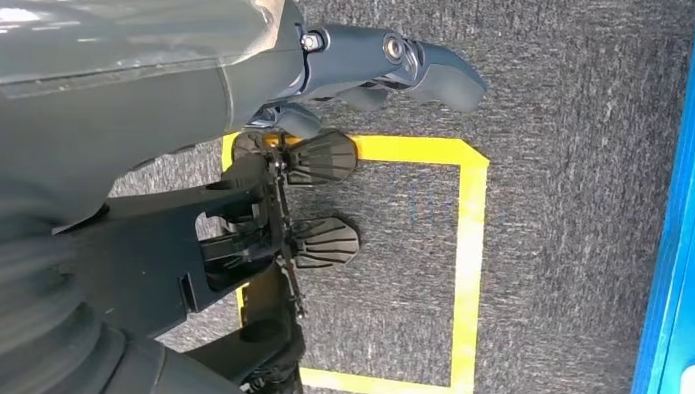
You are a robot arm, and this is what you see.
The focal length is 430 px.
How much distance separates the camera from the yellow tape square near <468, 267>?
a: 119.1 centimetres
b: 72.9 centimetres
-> b
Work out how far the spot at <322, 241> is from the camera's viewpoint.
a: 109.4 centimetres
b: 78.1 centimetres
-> b
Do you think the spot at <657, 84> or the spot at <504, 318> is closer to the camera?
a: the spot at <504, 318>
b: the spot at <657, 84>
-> b
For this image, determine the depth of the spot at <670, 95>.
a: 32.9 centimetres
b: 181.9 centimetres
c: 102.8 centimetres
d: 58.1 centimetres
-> d
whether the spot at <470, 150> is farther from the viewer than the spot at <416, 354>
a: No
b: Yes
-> a
